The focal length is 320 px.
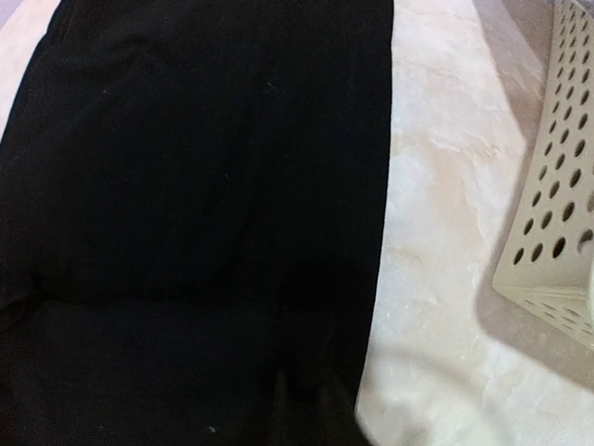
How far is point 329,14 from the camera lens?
0.168m

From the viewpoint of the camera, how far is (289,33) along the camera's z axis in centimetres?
16.7

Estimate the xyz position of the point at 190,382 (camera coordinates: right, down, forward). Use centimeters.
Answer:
(-5.3, 7.9, 13.7)

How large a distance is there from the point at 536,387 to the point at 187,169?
22.4 centimetres

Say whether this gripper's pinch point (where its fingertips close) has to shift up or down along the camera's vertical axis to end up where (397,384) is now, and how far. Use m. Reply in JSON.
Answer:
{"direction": "down", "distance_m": 0.025}

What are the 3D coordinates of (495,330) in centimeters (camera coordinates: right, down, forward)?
(9.9, 5.5, 13.3)

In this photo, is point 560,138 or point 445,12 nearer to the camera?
point 560,138

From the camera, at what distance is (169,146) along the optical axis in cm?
15.8

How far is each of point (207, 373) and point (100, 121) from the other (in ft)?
0.521

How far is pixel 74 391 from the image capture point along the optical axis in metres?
0.140

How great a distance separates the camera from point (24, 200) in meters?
0.155

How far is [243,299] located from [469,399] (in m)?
0.126

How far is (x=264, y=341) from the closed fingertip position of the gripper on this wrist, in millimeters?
48

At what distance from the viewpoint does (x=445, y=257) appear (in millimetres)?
142

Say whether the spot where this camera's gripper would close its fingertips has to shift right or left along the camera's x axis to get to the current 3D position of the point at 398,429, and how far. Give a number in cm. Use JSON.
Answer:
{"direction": "right", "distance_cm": 4.9}

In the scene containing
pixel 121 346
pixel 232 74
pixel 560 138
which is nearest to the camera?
pixel 560 138

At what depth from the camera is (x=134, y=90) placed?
166mm

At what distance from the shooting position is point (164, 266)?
14.8 cm

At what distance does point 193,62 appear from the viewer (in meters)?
0.166

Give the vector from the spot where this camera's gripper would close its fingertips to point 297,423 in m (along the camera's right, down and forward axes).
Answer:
(-0.002, 0.041, 0.034)

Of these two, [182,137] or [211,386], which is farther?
[182,137]

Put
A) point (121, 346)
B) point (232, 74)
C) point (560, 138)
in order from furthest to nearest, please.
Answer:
point (232, 74)
point (121, 346)
point (560, 138)

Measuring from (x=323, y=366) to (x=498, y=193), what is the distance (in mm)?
125

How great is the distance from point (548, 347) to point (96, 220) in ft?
0.863

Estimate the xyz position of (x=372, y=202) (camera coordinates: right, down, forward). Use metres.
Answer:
(0.035, -0.009, 0.146)

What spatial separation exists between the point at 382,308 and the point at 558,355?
11.2 cm

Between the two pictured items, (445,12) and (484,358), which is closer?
(484,358)
